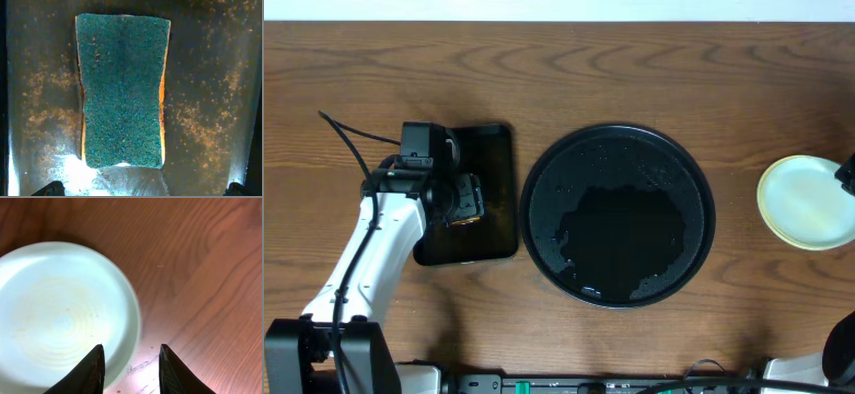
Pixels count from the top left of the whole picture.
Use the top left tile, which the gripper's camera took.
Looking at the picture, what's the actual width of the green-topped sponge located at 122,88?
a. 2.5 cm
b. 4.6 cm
b. 4.6 cm
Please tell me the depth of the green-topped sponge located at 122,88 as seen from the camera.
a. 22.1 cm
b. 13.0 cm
b. 13.0 cm
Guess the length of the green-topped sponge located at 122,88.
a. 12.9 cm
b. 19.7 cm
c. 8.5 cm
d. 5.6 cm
c. 8.5 cm
